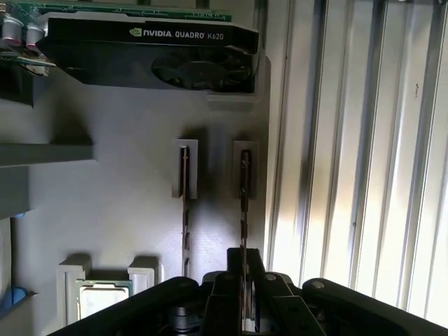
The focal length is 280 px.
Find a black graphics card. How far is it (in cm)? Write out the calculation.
Position in the image: (151, 54)
Endpoints: (37, 47), (257, 59)
Size in pixels = √((257 - 37)² + (59 - 47)²) = 220 px
True size ≈ 9.0 cm
Depth = focal length · true size / size in pixels = 280 · 9.0 / 220 = 11.5 cm
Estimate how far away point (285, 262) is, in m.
0.197
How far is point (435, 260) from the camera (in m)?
0.199
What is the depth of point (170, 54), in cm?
11.5
